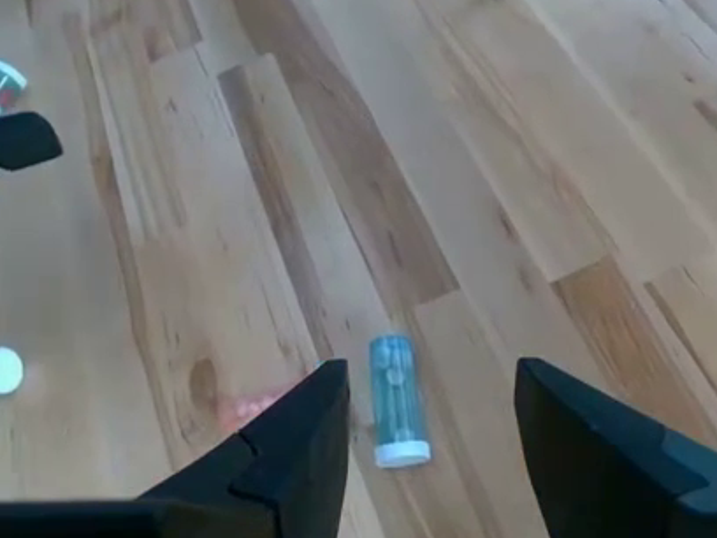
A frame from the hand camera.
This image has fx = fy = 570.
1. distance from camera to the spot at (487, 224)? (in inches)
Somewhere near 13.0 inches.
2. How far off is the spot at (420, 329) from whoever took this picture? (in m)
0.310 metres from the camera.
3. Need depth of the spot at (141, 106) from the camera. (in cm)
42.6 centimetres from the camera.
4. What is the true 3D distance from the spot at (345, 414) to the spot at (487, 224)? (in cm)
About 25.4 centimetres apart.
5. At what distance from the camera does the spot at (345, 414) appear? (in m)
Close to 0.094 metres.
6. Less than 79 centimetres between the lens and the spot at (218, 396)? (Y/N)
Y
